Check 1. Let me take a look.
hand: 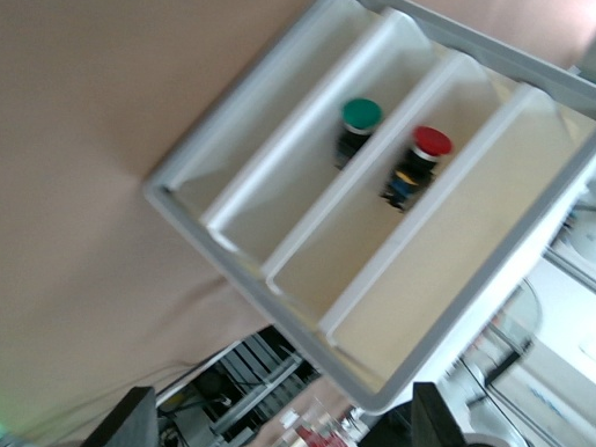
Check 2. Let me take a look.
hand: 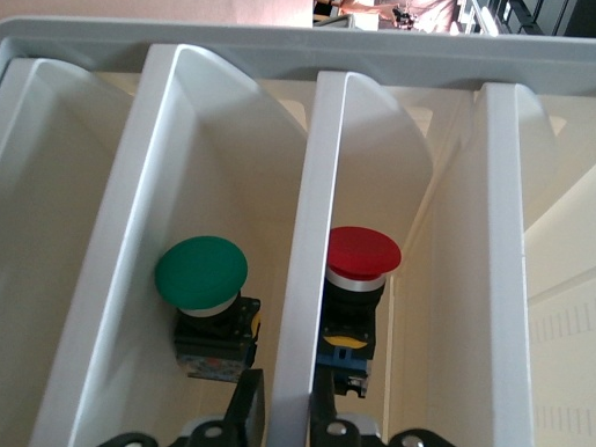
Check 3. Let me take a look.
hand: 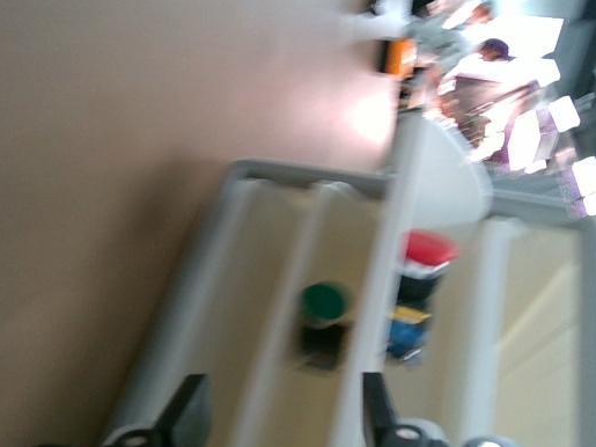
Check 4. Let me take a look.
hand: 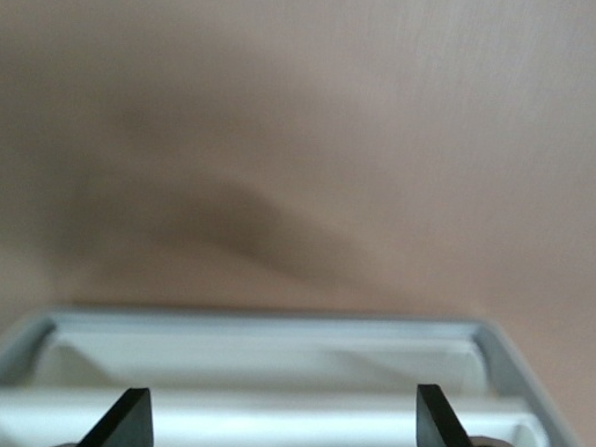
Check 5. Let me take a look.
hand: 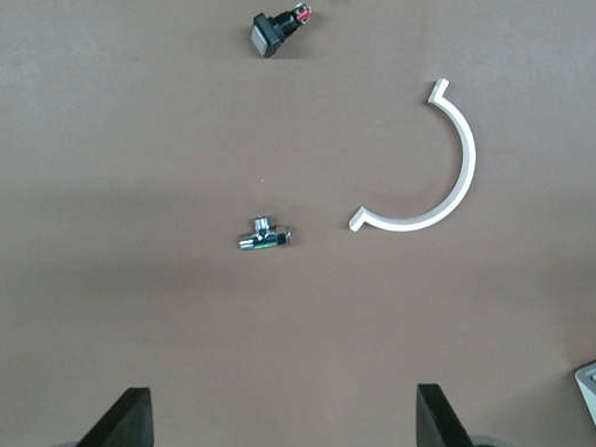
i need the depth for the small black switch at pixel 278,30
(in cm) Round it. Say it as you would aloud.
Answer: Forty-five centimetres.
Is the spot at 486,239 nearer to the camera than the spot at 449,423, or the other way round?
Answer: The spot at 449,423.
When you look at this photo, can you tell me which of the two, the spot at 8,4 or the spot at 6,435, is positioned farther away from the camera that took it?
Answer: The spot at 6,435.
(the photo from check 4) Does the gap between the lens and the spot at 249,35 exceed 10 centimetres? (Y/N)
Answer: Y.
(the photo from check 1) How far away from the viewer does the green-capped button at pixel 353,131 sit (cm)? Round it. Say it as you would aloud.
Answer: Forty-two centimetres.
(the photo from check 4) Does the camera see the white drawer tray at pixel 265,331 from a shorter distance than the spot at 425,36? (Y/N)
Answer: N.
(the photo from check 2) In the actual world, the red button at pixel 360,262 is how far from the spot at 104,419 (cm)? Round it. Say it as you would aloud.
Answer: Eleven centimetres.
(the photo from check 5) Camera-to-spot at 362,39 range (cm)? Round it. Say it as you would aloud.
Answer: Forty-nine centimetres.
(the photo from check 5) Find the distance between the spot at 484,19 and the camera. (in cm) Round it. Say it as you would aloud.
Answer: Forty-eight centimetres.
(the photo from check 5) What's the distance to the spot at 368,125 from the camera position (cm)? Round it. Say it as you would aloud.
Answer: Fifty-one centimetres.
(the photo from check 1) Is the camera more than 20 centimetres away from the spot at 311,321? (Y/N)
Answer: Y.
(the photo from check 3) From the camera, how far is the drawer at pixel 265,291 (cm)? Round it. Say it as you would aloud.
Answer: Forty centimetres.
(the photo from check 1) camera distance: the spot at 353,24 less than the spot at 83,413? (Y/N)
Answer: Y.
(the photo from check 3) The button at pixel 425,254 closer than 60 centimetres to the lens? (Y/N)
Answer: Y.
